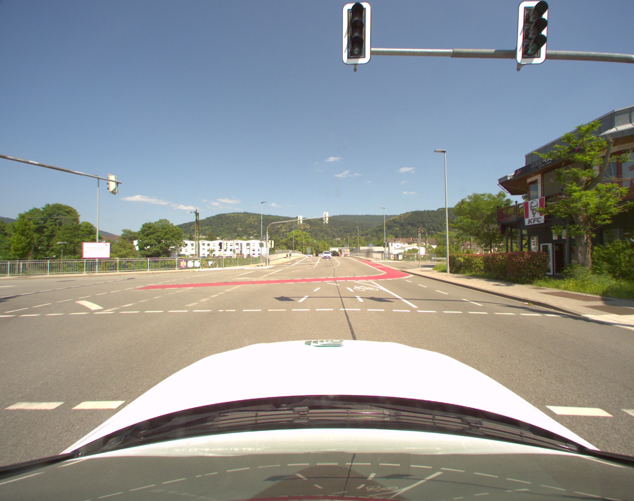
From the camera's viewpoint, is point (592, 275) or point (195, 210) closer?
point (592, 275)

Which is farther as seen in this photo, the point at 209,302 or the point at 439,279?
the point at 439,279

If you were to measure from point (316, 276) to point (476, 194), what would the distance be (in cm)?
1825

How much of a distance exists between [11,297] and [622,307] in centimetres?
2165

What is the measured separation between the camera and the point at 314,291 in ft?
30.9

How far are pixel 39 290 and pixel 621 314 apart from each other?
72.8ft

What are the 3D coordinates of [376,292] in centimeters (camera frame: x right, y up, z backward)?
(233, -161, -933)

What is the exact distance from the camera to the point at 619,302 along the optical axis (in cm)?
695

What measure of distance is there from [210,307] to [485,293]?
1015 cm

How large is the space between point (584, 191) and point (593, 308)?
20.9ft

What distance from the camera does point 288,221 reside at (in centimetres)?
2889

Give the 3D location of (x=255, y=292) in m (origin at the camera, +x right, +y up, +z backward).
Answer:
(-2.44, -1.64, -9.50)

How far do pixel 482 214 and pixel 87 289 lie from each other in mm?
30069

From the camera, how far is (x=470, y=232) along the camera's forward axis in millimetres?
22912

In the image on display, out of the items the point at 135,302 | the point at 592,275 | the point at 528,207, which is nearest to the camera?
the point at 135,302

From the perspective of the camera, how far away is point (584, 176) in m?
9.94

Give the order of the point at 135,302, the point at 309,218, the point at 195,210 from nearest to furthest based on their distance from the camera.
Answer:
the point at 135,302 → the point at 309,218 → the point at 195,210

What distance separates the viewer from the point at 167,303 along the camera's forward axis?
25.2 feet

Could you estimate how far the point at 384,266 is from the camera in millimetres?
26896

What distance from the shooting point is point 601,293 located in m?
8.18

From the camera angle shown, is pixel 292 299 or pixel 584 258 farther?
pixel 584 258

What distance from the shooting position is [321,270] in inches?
802

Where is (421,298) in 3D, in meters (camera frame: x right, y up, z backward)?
(3.60, -1.62, -8.18)
